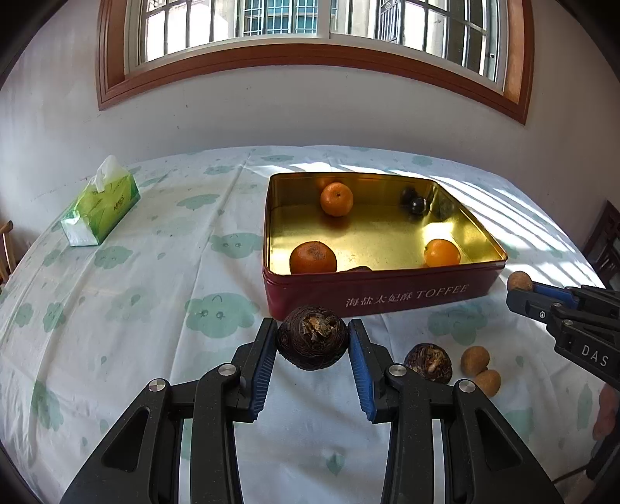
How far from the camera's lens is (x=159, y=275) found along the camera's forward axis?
213mm

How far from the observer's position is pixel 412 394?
63mm

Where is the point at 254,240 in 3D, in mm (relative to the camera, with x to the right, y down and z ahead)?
(-63, -24, 259)

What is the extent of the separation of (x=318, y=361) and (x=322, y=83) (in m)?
0.68

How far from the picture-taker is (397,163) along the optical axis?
1.585 feet

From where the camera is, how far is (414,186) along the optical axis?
30.7 centimetres

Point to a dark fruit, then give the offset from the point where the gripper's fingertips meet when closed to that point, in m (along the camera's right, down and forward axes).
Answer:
(417, 204), offset (0.150, -0.117, 0.177)

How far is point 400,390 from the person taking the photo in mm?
67

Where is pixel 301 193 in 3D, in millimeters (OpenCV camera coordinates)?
(-13, -89, 300)

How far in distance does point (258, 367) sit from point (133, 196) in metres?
0.40

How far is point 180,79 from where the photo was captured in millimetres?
456

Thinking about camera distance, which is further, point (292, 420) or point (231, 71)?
point (231, 71)

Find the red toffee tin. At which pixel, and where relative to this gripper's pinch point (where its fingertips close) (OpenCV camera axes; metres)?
(388,299), offset (0.061, -0.006, 0.049)

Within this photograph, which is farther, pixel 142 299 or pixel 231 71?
pixel 231 71

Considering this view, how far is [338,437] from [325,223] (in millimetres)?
229

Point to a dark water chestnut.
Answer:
(312,337)

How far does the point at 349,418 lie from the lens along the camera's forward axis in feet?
0.42

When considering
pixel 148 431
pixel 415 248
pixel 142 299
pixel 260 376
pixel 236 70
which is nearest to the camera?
pixel 148 431

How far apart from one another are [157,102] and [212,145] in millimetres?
253

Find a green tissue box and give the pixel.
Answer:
(103, 211)

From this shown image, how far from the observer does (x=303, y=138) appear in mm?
625
